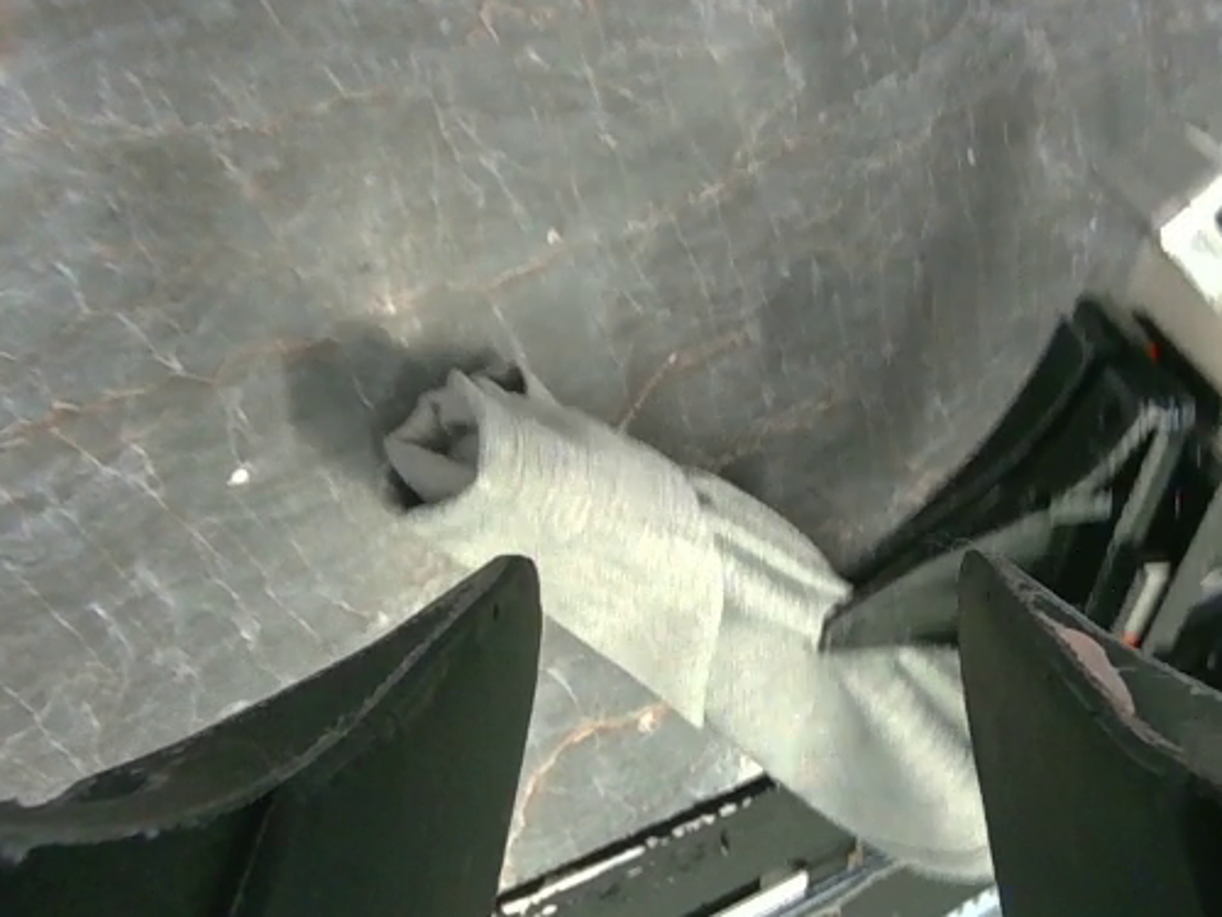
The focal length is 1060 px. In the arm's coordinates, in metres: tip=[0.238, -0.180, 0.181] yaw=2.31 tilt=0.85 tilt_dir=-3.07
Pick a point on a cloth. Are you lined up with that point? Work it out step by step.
Cloth: pixel (692, 588)
Spot straight below the gripper: (385, 380)
Gap right in the picture ≈ 0.068 m
Gap up in the picture ≈ -0.062 m
Picture right, in the arm's axes = (cos(yaw), sin(yaw)) = (cos(2.31), sin(2.31)) = (-0.674, 0.739)
Picture up, in the arm's axes = (-sin(yaw), cos(yaw)) = (-0.739, -0.674)
Move = gap right × picture right + gap up × picture up = 0.068 × (-0.674, 0.739) + (-0.062) × (-0.739, -0.674) = (0.000, 0.092) m
Goal = tip + move = (0.238, -0.180) + (0.000, 0.092) = (0.238, -0.088) m
Distance to move = √(0.000² + 0.092²) = 0.092 m
Lined up (within 0.02 m)? 0.092 ≥ 0.02, so no
